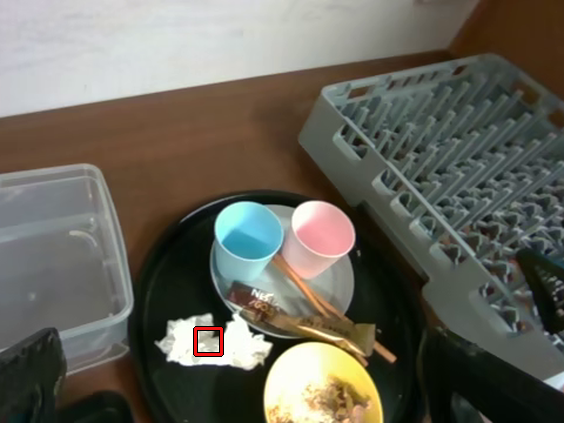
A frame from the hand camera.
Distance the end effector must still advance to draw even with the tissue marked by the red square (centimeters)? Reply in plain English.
Roughly 22.8 centimeters.
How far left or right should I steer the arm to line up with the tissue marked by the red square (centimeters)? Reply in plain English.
It's 3.7 centimeters left.
